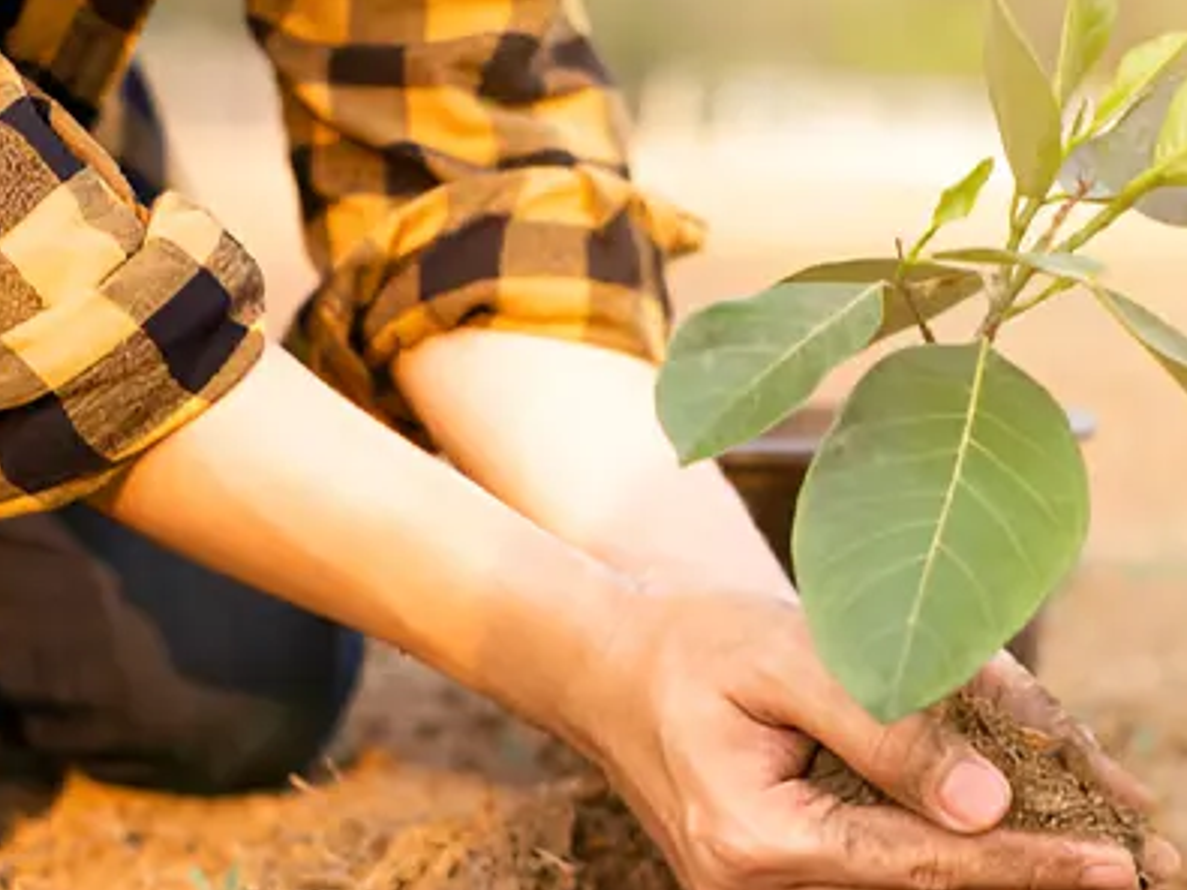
From this photo, how wide is the green leaf at (936, 521)? I need it in centimetres. Round it. Just the number. 11
Whats the length of the dark plant pot at (785, 479)
I need it in centimetres. Round it. Just the number. 15
Compute the norm of the vector from the dark plant pot at (785, 479) to the green leaf at (936, 521). I need it in centimetres. Round it. Just the number. 44
